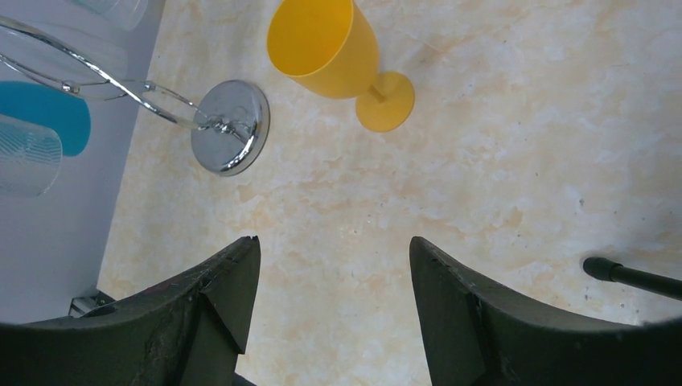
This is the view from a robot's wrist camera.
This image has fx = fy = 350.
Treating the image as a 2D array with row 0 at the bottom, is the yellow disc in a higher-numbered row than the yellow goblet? No
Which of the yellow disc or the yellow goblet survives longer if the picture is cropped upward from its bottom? The yellow goblet
